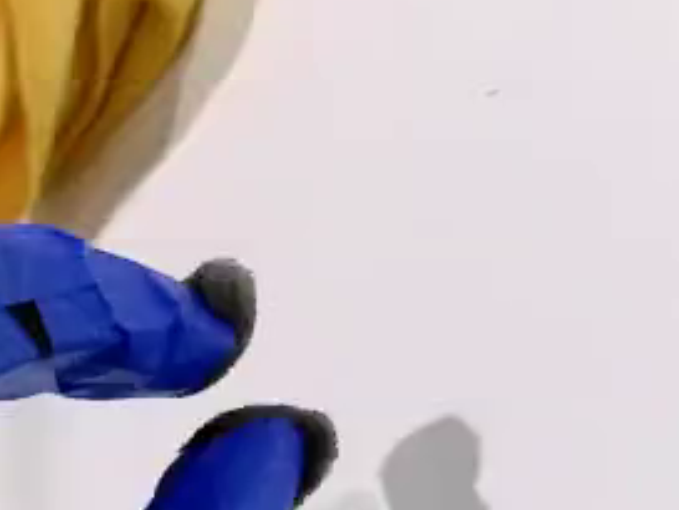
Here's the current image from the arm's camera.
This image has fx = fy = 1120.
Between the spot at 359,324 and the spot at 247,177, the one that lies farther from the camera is the spot at 247,177.
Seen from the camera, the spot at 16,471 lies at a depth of 27.6 cm.
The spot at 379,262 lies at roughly 18.1 cm from the camera.
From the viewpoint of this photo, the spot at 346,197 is 19.2 cm away.
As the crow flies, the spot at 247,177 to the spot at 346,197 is 3.5 cm.
